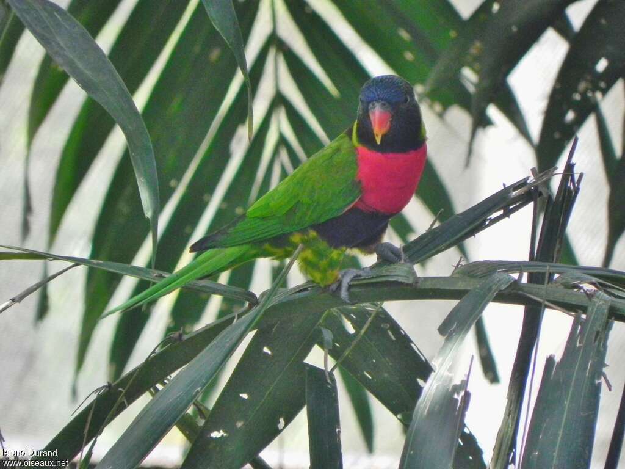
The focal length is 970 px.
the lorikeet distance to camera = 0.619 m
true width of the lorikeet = 0.083 m
